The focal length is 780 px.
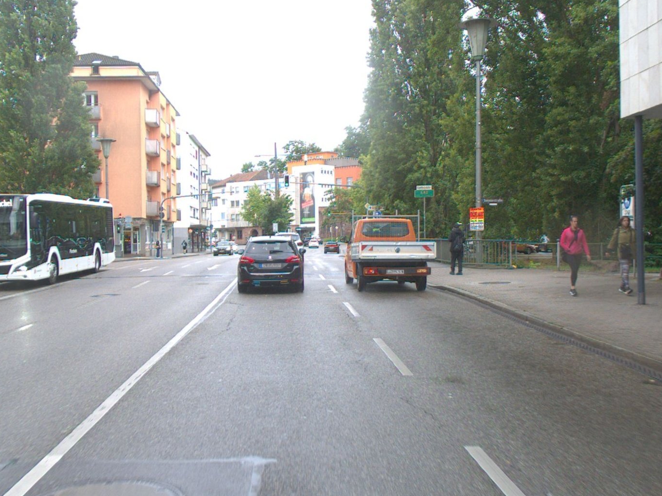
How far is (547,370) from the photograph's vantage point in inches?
355

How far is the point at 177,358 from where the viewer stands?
9679 mm

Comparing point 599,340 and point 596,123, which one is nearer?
point 599,340

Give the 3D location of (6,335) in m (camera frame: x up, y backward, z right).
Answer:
(-1.39, -12.82, -5.41)

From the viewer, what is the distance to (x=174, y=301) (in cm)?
1859

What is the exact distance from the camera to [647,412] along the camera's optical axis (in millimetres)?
6930

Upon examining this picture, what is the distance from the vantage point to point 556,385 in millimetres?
8028

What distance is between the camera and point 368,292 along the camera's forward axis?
19551 mm

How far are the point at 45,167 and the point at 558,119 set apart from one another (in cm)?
4327

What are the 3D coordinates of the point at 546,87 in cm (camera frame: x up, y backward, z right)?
(577, -2953, 811)

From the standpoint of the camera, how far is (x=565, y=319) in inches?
513

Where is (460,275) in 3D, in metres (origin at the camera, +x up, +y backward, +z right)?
(-0.83, -24.59, 4.05)

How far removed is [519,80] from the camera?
30.0 meters

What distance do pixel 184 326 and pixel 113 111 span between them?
6354 centimetres

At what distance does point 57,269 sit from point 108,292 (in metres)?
6.00

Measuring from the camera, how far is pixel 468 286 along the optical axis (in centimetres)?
1990

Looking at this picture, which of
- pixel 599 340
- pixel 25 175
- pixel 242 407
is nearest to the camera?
pixel 242 407

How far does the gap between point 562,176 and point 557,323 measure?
1718cm

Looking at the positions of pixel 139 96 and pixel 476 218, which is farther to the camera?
pixel 139 96

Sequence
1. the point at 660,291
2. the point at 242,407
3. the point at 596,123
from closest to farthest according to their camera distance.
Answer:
the point at 242,407, the point at 660,291, the point at 596,123

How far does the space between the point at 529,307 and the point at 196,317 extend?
20.5 feet

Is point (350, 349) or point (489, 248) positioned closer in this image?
point (350, 349)

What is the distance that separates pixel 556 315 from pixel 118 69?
66.0 metres
